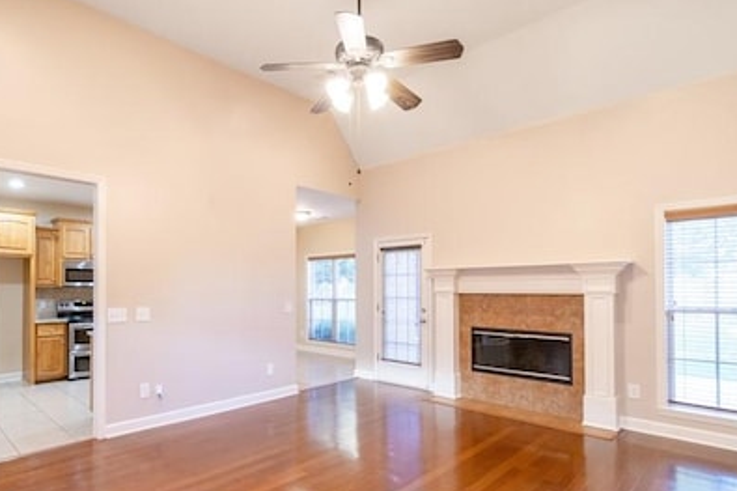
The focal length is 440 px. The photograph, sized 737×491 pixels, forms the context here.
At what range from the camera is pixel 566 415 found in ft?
16.0

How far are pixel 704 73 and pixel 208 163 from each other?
454cm

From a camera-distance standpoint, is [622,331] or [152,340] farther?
[622,331]

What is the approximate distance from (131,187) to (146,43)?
55.8 inches

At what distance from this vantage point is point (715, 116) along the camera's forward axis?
4.48m

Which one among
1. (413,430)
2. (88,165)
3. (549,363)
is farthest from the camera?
(549,363)

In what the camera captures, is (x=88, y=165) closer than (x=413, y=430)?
Yes

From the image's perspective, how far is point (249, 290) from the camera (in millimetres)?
4903

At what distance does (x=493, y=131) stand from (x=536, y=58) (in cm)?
96

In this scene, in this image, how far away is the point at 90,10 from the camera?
3721mm

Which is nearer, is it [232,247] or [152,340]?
[152,340]

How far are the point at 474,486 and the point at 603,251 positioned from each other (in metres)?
2.88

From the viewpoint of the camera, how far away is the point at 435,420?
4.55 metres

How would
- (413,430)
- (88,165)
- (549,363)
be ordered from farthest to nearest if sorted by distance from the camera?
1. (549,363)
2. (413,430)
3. (88,165)

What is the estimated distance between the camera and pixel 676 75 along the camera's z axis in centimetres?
457

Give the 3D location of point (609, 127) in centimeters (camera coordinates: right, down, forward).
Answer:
(225, -110, 495)

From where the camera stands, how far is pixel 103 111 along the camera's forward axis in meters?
3.73

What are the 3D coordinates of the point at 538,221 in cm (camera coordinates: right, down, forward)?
(177, -22, 532)

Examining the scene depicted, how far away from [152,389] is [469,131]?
15.3 feet

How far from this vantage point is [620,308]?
4748 mm

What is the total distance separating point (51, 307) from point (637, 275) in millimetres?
7552

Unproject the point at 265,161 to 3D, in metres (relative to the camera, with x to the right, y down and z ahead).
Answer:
(-1.29, -0.98, 5.24)

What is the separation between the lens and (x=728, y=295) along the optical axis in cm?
437
